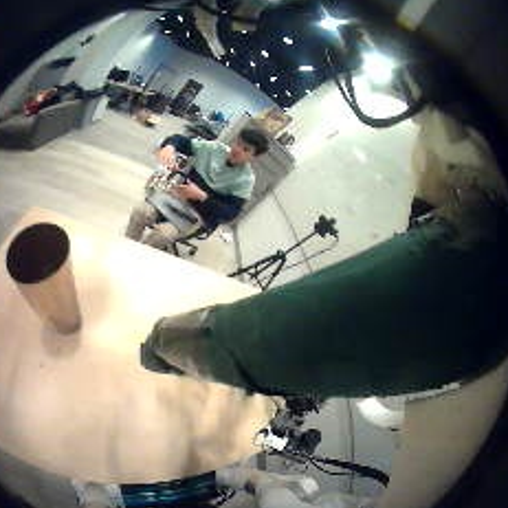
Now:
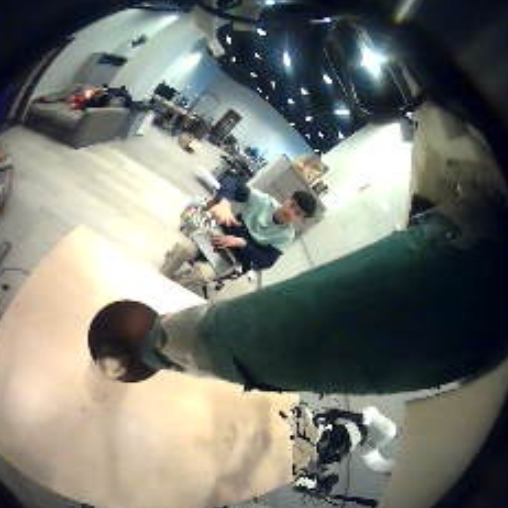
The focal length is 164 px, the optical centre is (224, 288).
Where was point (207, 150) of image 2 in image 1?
[168, 122]
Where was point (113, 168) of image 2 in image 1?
[72, 158]
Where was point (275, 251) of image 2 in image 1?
[238, 199]
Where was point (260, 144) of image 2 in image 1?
[224, 108]
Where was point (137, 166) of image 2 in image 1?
[97, 150]
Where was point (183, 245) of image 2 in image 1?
[143, 209]
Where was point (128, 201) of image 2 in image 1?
[90, 184]
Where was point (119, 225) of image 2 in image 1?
[84, 209]
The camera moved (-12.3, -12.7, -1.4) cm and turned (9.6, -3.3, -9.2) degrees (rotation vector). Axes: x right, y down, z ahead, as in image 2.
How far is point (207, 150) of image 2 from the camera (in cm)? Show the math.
In image 1: (168, 122)
Lens distortion: too large to triangulate
Depth by eye ≈ 421.7 cm
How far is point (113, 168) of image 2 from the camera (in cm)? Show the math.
In image 1: (72, 158)
Lens distortion: too large to triangulate
Depth by eye ≈ 149.4 cm
